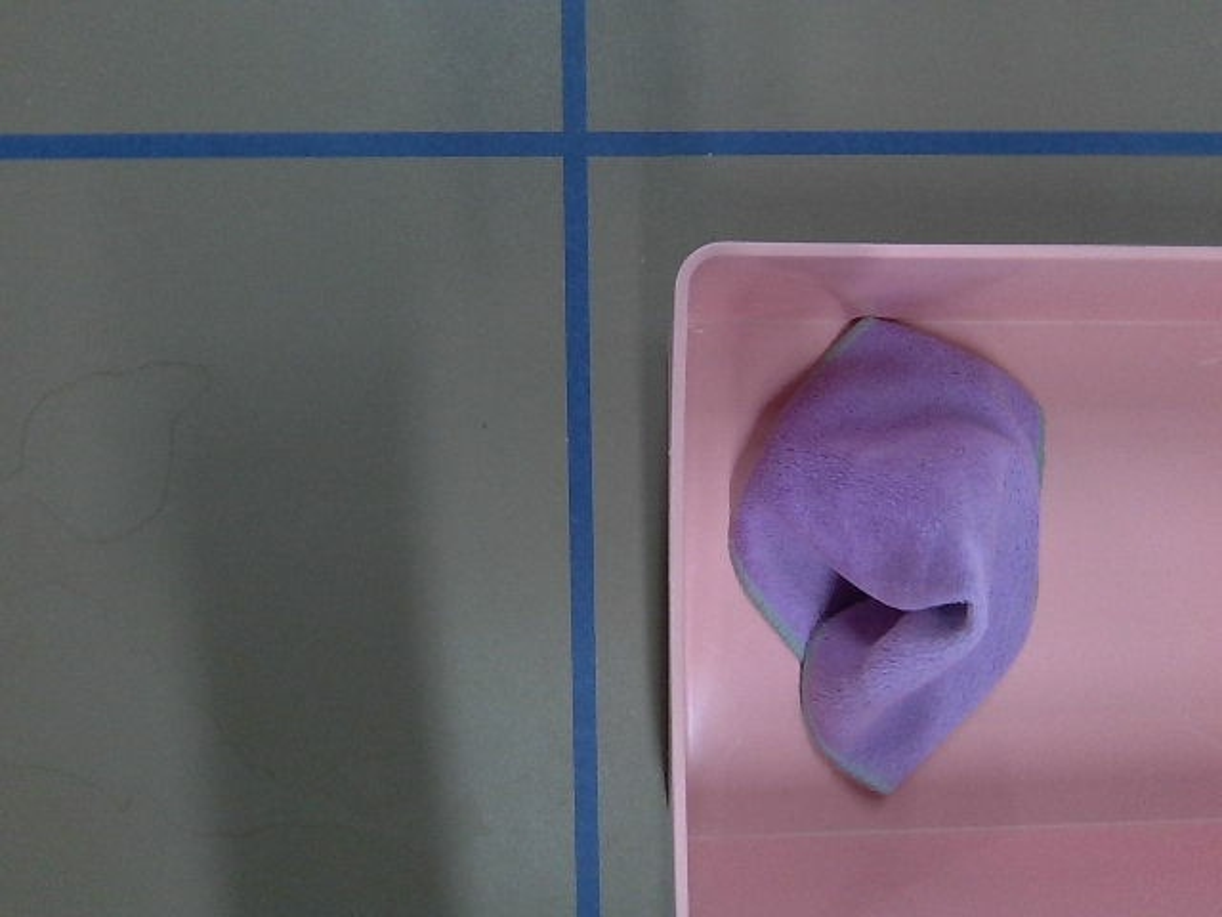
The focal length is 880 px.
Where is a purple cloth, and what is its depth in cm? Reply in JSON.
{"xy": [884, 526], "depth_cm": 30.9}
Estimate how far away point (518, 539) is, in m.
0.38
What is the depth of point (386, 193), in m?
0.37
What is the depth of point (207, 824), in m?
0.37
